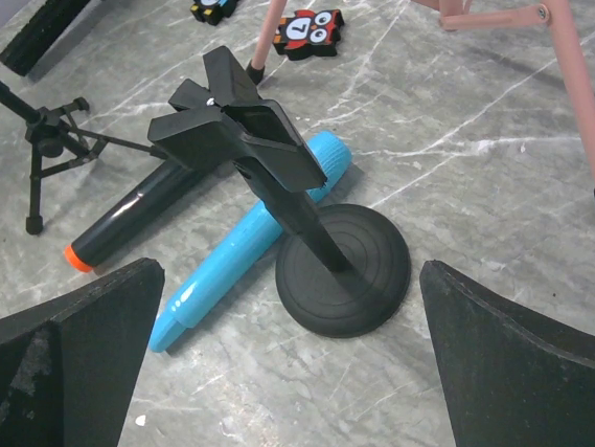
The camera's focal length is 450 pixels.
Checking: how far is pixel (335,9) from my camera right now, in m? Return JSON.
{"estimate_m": 0.470}

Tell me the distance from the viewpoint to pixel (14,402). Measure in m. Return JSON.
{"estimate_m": 0.079}

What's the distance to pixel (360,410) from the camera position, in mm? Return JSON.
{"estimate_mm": 327}

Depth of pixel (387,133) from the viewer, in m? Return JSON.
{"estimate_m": 0.411}

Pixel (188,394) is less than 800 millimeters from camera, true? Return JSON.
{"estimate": true}

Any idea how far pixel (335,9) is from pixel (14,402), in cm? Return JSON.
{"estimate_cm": 47.5}

